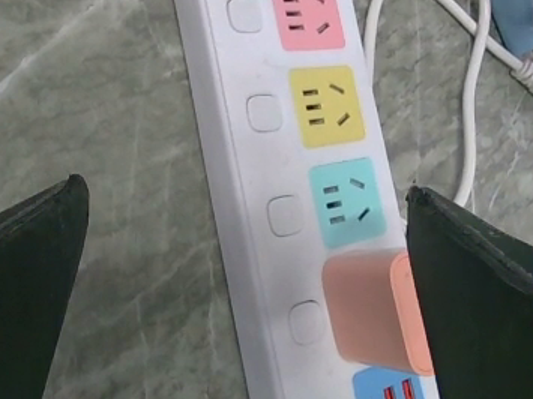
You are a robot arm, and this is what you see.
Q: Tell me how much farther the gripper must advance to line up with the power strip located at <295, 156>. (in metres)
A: 0.062 m.
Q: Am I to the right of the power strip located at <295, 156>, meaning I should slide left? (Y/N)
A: N.
